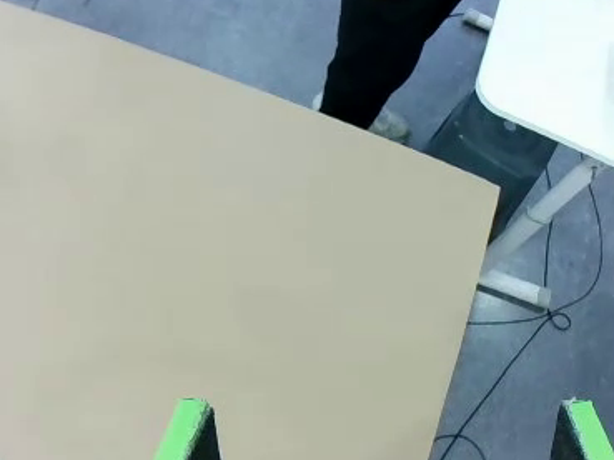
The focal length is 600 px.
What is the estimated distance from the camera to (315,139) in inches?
32.70

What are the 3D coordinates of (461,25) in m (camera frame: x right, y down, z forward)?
(0.559, -0.762, 2.099)

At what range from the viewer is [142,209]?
0.764 meters

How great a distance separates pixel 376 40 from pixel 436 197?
50.9 centimetres

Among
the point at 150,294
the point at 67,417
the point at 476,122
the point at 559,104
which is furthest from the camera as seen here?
the point at 476,122

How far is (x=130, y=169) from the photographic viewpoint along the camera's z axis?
783mm

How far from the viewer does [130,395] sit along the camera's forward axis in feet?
2.217

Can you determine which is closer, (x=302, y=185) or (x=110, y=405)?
(x=110, y=405)

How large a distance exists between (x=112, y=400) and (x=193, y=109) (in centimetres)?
40.5

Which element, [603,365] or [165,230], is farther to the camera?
[603,365]

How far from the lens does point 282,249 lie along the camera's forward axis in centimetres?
76.5

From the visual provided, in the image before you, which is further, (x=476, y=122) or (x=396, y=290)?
(x=476, y=122)

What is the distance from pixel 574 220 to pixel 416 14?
1067 millimetres

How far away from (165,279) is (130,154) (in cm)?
18.3

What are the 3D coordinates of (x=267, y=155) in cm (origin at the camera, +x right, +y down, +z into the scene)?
(-5.5, -10.0, 81.2)

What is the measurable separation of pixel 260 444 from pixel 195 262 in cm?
23.5

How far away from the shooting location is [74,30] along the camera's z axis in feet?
2.824

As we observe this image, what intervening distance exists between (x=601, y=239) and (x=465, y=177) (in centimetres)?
123.9

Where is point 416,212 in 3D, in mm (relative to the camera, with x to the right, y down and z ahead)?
(148, -24, 805)

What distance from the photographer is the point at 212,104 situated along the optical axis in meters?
0.834

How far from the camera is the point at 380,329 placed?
0.737m

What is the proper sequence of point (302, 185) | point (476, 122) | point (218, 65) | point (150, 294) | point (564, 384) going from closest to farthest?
point (150, 294), point (302, 185), point (476, 122), point (564, 384), point (218, 65)

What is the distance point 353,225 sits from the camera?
0.787 meters
